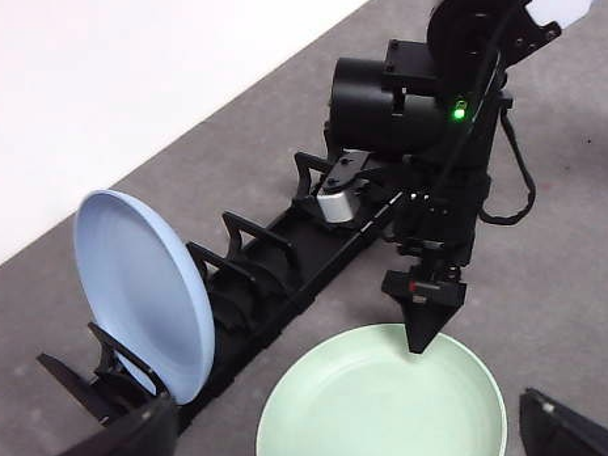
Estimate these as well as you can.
Looking at this frame, should the TCP go left to align with the plate at (381, 440)?
Answer: nope
depth of the plate at (381, 440)
Measure in mm.
Answer: around 491 millimeters
Am I supposed to move up or down in my camera frame to point at the plate at (381, 440)?
Answer: down
